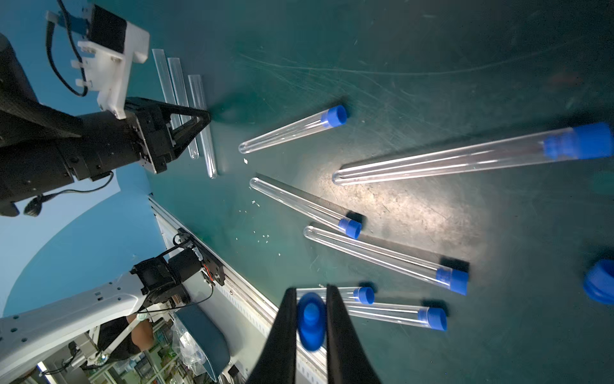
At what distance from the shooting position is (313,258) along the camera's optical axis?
281 mm

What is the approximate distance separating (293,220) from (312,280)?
8.6 centimetres

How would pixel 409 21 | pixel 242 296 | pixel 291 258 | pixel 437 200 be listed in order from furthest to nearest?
pixel 242 296
pixel 291 258
pixel 437 200
pixel 409 21

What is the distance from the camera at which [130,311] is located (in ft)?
1.367

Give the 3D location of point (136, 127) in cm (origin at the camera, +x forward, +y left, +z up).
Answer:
(22.1, 17.7, 4.9)

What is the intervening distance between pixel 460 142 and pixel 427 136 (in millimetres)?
20

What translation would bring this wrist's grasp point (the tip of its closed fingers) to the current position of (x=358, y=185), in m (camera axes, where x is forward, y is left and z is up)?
(0.108, -0.042, 0.046)

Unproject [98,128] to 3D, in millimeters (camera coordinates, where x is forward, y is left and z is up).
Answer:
(208, 204, 46)

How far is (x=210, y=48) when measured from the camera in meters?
0.267

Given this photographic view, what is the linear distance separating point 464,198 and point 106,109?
321 mm

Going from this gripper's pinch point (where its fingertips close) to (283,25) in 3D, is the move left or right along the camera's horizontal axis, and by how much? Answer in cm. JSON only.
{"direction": "left", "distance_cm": 2.7}

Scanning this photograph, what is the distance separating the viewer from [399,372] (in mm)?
253

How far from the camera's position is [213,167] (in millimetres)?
359

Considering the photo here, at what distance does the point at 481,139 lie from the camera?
0.444 ft

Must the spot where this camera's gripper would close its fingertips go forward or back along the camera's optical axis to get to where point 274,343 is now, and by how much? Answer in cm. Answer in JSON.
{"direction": "back", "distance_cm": 3.4}

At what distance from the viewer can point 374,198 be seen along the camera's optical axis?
0.644 feet

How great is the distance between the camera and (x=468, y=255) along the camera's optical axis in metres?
0.163

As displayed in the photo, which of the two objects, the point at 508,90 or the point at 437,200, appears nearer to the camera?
the point at 508,90

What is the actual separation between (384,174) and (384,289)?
0.120 meters

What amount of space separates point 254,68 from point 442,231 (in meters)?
0.231

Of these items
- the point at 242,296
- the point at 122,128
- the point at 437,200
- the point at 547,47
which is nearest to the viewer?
the point at 547,47

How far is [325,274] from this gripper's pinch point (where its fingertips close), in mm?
194

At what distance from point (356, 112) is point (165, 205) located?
0.650m

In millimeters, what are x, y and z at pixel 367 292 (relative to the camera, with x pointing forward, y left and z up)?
(231, -65, -114)

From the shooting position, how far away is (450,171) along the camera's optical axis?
0.152m

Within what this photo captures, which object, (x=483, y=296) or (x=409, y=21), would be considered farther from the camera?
(x=483, y=296)

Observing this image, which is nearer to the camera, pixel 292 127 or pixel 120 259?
pixel 292 127
